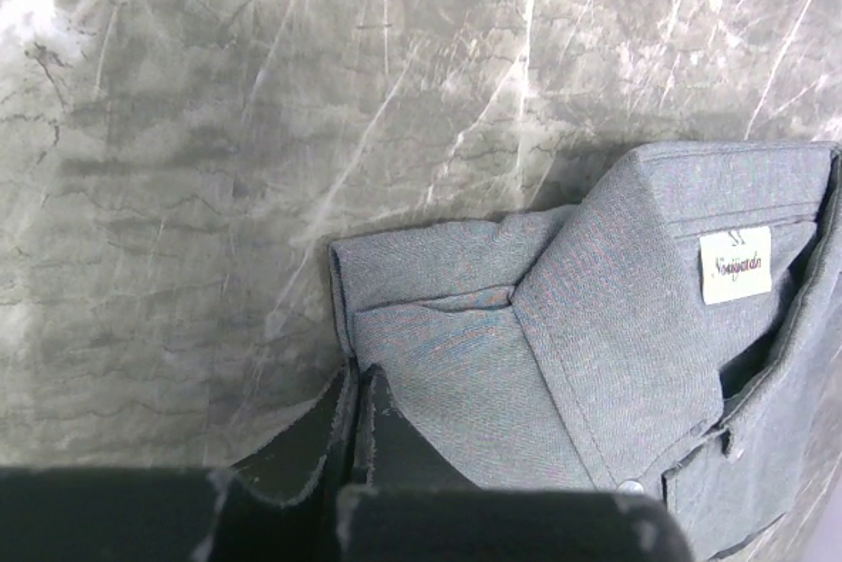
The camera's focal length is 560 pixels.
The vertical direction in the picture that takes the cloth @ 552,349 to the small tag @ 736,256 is up.
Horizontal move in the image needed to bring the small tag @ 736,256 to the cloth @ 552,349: left.
